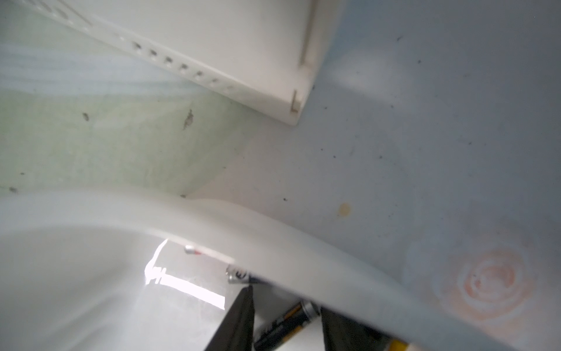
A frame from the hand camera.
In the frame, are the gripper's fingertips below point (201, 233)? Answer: Yes.
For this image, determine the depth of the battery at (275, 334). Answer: 3.8 in.
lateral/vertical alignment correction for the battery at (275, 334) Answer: Left by 0.1 in, down by 0.7 in.
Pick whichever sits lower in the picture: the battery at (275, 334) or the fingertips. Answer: The battery at (275, 334).
